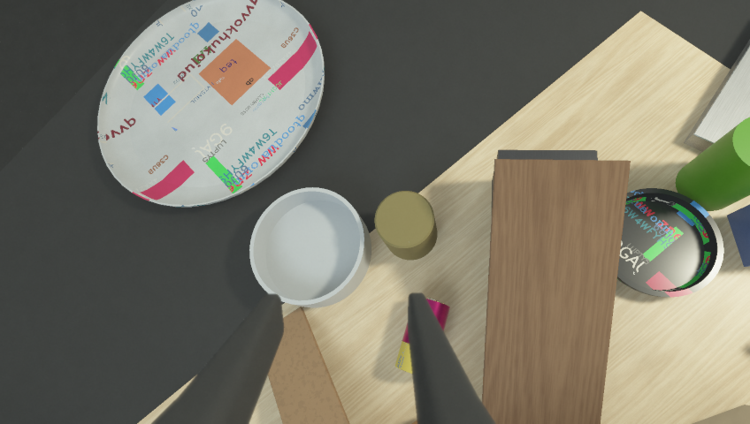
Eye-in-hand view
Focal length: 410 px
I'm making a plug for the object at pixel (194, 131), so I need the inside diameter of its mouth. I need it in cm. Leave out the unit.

22.7

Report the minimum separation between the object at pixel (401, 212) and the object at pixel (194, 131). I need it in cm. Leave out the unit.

10.0

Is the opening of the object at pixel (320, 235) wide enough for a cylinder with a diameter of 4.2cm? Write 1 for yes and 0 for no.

1

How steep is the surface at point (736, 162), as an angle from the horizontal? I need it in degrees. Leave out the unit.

89

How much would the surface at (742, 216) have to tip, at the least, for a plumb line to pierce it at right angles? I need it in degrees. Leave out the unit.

90

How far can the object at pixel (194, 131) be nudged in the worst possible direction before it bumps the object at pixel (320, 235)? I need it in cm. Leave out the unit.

3.1

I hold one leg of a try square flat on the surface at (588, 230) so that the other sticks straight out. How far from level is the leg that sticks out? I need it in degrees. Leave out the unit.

62

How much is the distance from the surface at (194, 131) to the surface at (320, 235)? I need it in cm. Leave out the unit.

17.1

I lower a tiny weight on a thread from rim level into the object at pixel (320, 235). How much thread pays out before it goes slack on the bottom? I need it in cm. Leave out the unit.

2.2

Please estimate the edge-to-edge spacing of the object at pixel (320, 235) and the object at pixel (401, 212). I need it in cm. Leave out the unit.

1.1

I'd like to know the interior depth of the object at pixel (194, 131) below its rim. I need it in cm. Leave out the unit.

1.4

